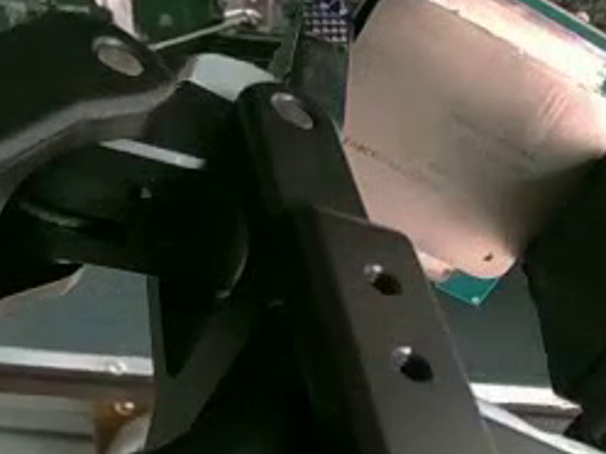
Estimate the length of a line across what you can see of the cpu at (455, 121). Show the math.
Actual size ≈ 3.7 cm
Endpoints: (351, 58), (564, 186)
Apparent size = √((564 − 351)² + (186 − 58)²) = 249 px
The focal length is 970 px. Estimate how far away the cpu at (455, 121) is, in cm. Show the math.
Depth = focal length × actual size ÷ apparent size = 970 × 3.7 ÷ 249 = 14.4 cm
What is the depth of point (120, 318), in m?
0.311
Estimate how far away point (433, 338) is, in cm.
8.3
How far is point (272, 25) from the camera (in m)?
0.391
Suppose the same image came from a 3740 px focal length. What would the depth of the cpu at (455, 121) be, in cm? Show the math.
Depth = focal length × actual size ÷ apparent size = 3740 × 3.7 ÷ 249 = 55.6 cm
